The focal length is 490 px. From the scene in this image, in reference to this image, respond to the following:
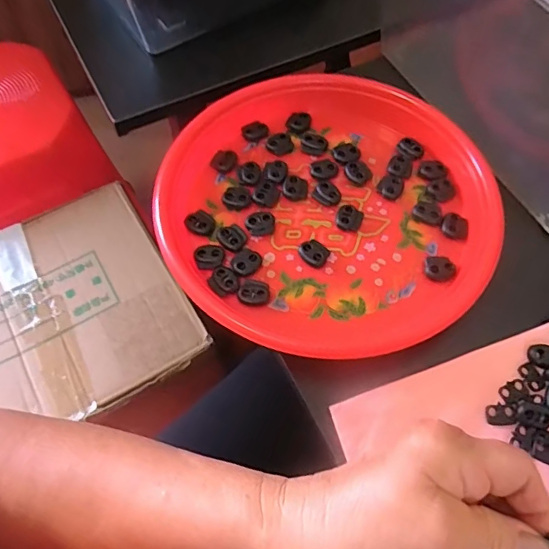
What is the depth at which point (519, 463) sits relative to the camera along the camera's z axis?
0.750ft

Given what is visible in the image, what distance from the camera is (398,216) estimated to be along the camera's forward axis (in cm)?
37.1

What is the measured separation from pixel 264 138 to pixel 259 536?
0.29 meters

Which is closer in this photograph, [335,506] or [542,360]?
[335,506]

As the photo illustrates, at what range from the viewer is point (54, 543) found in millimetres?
256

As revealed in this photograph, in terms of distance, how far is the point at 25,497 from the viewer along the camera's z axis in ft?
0.85

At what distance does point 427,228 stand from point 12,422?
301mm

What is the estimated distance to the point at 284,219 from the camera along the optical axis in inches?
14.46

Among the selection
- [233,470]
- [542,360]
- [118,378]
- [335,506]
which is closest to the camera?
[335,506]

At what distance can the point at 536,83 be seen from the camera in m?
0.42

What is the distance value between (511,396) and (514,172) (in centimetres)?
17.8

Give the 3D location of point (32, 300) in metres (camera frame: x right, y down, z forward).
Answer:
(-0.304, 0.033, 0.621)

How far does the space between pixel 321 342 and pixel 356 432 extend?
0.189ft

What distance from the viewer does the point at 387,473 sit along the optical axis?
21.6 cm

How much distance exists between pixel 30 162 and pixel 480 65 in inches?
22.79

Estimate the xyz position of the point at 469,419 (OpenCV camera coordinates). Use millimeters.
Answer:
(118, 88, 300)

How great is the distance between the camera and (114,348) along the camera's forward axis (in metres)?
0.59

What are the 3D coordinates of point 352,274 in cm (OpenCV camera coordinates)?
(5.5, 0.0, 34.8)

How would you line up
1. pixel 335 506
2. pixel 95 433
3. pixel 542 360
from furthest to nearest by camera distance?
pixel 542 360 > pixel 95 433 > pixel 335 506

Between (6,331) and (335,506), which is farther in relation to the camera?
(6,331)

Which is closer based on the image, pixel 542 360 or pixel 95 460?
pixel 95 460

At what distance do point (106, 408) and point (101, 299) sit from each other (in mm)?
137

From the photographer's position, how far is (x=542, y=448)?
293 mm
